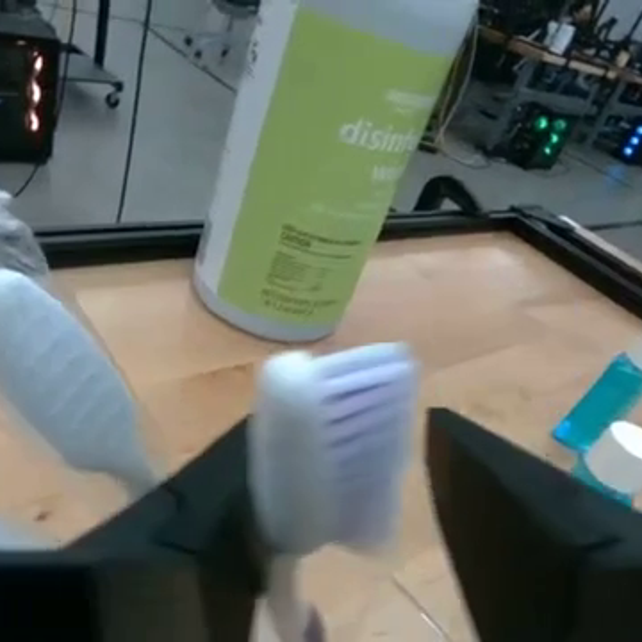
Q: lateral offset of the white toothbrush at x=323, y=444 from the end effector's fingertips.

Left 6 mm

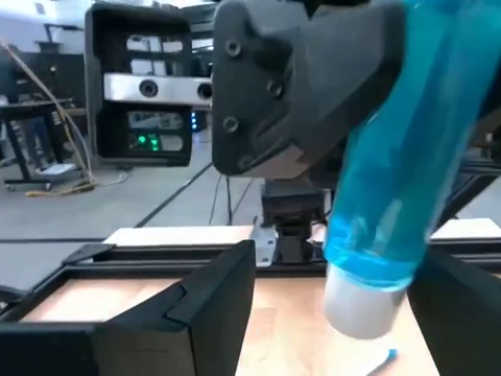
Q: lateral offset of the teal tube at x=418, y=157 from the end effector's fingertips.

Right 15 mm

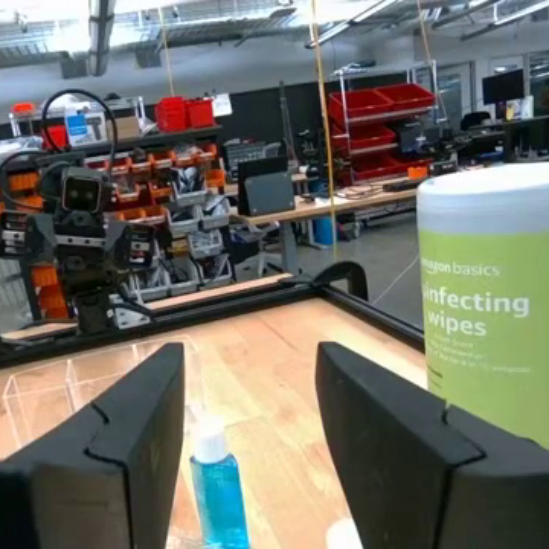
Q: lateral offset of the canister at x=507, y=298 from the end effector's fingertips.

Right 176 mm

